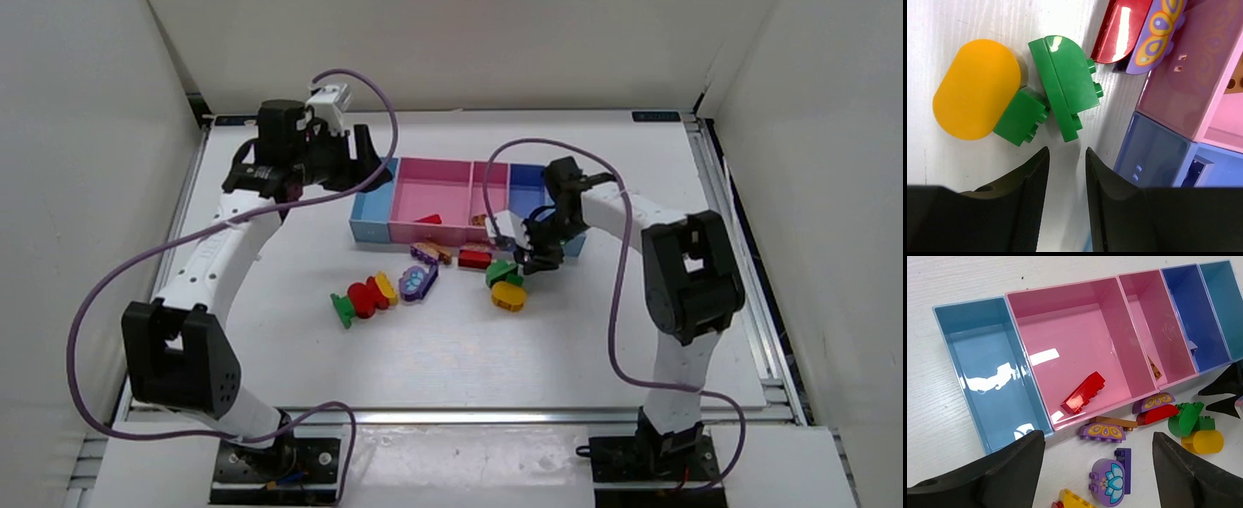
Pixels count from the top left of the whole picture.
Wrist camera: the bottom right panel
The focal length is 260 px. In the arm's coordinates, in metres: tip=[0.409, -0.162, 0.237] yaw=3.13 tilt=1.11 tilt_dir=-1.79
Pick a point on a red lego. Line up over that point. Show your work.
Red lego: pixel (1084, 392)
Where the gripper would land: (1041, 447)
Error right in the image ≈ 0.049 m
Error up in the image ≈ 0.073 m
Image right, in the arm's axes = (cos(yaw), sin(yaw)) = (cos(3.13), sin(3.13)) = (-1.000, 0.012)
Image up, in the arm's axes = (-sin(yaw), cos(yaw)) = (-0.012, -1.000)
Move = error right × image right + error up × image up = 0.049 × (-1.000, 0.012) + 0.073 × (-0.012, -1.000) = (-0.050, -0.072) m
New position = tip + move = (0.409, -0.162) + (-0.050, -0.072) = (0.359, -0.234) m
Distance to move = √((-0.050)² + (-0.072)²) = 0.088 m
Lined up to begin with (within 0.02 m)? 0.088 ≥ 0.02, so no
